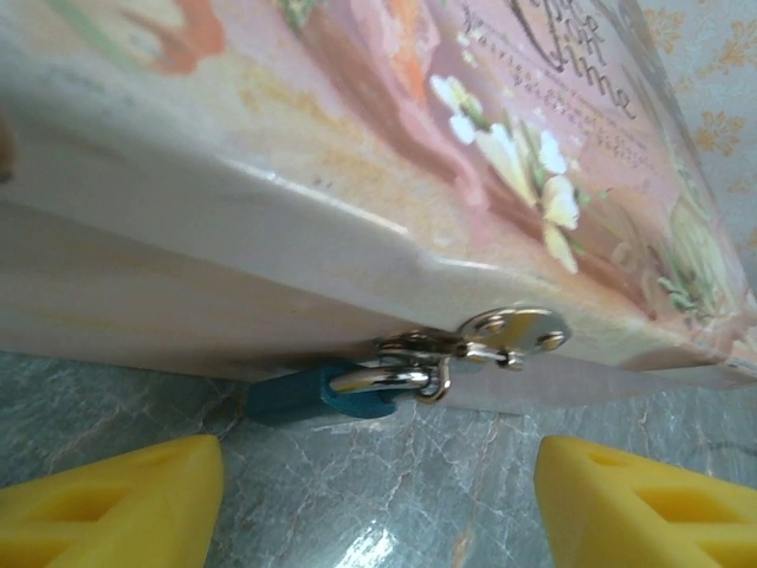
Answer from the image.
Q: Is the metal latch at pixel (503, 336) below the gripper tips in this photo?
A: no
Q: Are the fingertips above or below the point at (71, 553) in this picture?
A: above
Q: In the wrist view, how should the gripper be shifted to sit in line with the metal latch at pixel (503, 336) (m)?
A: right: 0.020 metres and up: 0.032 metres
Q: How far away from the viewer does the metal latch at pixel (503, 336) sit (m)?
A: 0.074 metres
